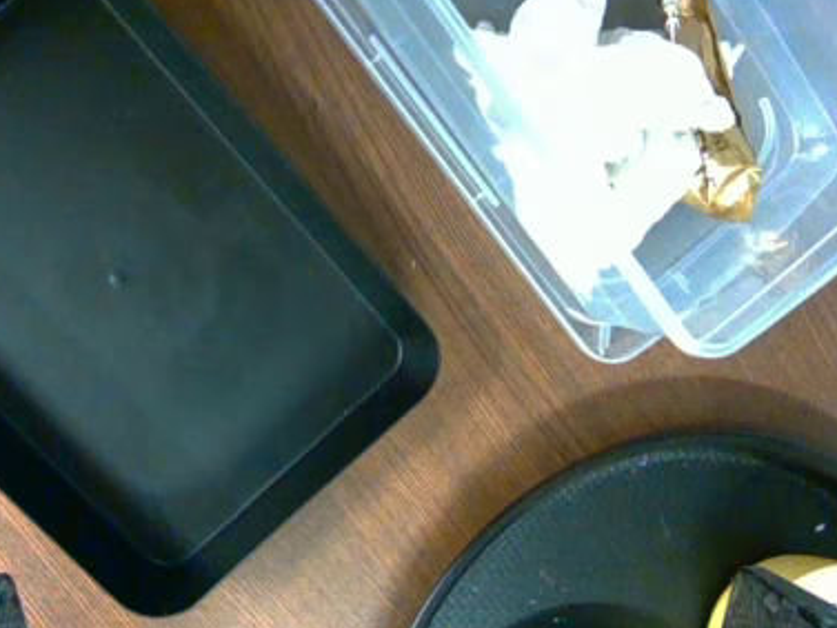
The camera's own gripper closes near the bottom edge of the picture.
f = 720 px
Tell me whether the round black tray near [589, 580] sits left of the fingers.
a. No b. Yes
a.
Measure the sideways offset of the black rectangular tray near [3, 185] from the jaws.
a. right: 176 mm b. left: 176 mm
b.
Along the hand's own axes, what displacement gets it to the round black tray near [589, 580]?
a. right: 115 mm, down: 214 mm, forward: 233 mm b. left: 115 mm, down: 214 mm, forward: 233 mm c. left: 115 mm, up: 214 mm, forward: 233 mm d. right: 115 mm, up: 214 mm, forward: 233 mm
a.
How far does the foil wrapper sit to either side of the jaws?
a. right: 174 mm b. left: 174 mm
a.
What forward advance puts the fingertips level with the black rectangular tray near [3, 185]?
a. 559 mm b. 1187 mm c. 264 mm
c.
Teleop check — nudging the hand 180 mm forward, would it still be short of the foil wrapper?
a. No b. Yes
b.
